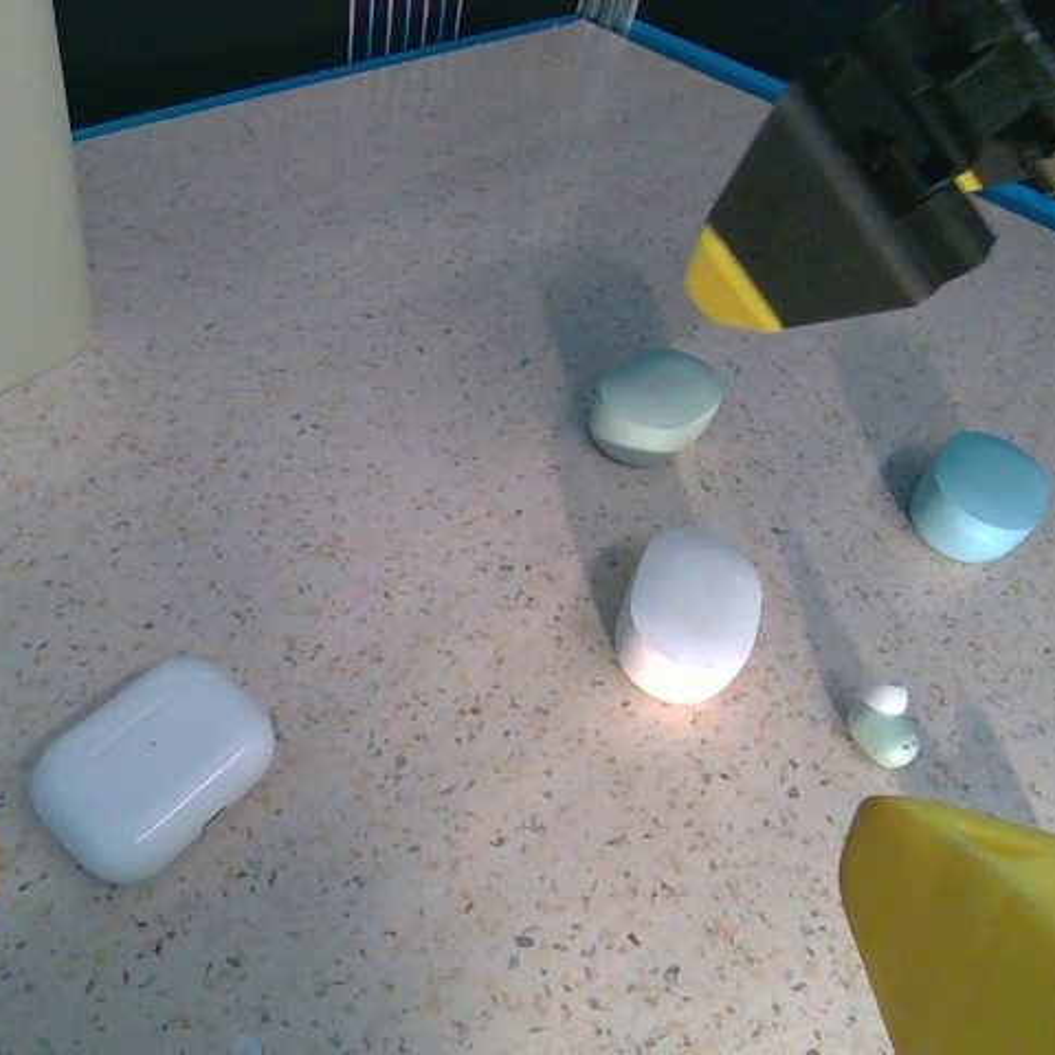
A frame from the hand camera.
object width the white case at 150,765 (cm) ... 5.9
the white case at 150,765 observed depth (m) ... 0.220
